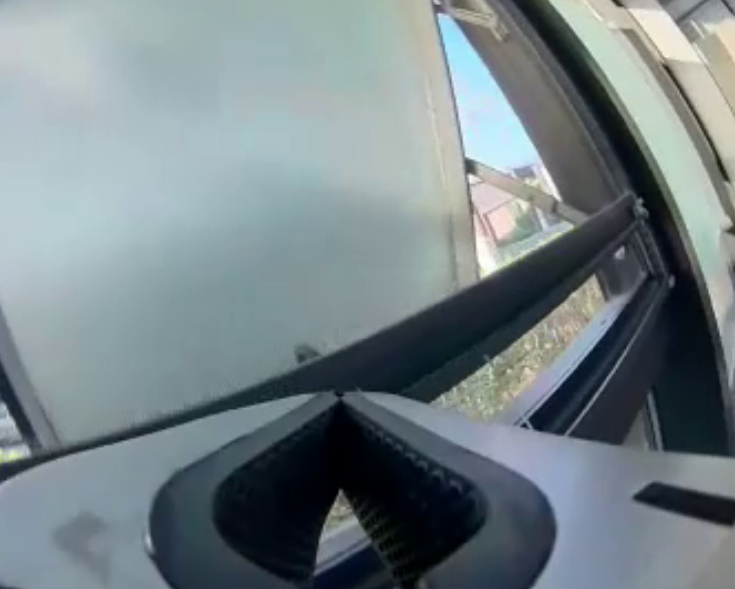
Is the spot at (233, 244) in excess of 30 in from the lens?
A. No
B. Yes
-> A
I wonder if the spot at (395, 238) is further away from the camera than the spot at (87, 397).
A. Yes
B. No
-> A
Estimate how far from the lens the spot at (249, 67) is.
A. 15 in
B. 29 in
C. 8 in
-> A
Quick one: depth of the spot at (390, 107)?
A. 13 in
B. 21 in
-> B
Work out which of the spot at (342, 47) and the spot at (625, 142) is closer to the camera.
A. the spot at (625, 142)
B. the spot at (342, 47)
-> A
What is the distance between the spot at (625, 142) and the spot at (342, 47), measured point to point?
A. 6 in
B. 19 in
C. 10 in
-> B
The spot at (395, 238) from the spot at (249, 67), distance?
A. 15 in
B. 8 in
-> A
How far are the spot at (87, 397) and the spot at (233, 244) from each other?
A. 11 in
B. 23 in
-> A
